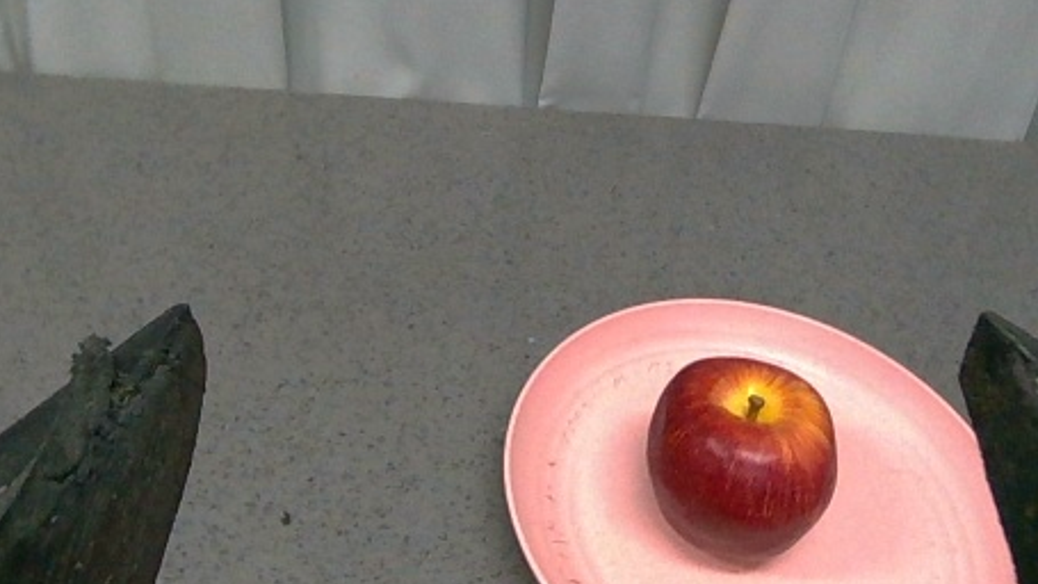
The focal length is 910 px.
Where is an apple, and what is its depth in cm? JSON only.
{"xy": [738, 445], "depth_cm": 36.0}
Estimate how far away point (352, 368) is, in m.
0.485
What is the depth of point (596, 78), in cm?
71.4
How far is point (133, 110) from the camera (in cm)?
69.5
